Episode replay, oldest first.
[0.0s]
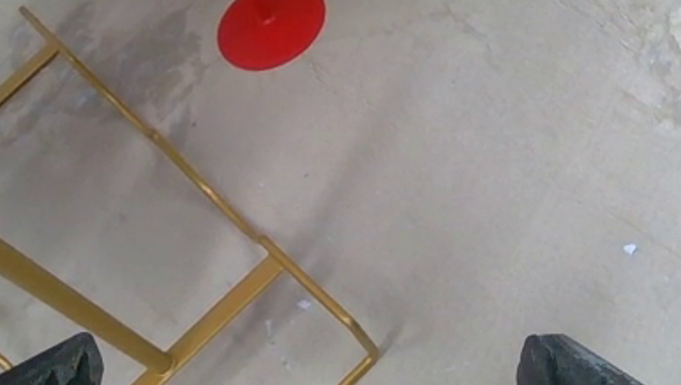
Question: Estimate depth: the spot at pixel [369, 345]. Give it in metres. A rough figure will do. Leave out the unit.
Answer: 0.35

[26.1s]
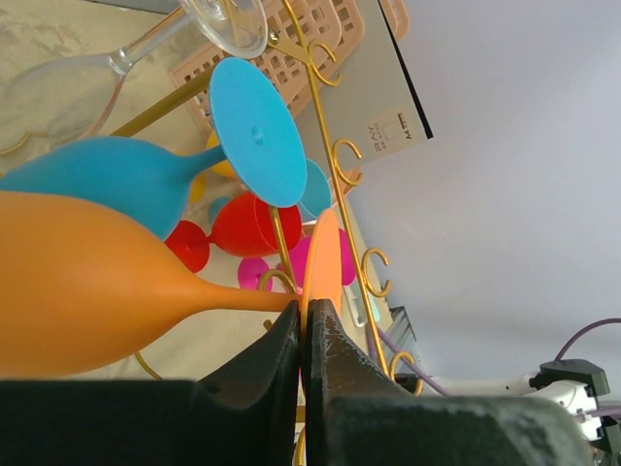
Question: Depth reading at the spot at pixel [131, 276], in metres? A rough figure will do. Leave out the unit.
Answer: 0.15

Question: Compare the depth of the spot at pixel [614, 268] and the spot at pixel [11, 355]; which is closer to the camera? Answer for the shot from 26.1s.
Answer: spot at pixel [11, 355]

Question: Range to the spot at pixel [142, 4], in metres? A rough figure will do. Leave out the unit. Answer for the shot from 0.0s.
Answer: 0.55

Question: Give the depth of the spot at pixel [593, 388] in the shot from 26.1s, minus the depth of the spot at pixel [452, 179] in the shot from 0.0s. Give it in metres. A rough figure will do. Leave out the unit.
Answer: 0.07

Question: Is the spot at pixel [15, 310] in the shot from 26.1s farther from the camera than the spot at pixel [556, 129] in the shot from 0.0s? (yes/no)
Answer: No

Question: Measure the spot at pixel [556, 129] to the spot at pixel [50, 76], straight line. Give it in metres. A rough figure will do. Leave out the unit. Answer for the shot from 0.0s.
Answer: 0.35

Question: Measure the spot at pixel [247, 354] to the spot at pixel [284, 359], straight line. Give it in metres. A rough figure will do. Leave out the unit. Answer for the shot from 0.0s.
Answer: 0.02

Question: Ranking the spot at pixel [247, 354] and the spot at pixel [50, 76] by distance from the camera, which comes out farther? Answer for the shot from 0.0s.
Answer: spot at pixel [50, 76]

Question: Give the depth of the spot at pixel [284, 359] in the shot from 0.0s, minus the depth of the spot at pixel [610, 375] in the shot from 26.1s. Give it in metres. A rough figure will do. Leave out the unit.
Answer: -0.44

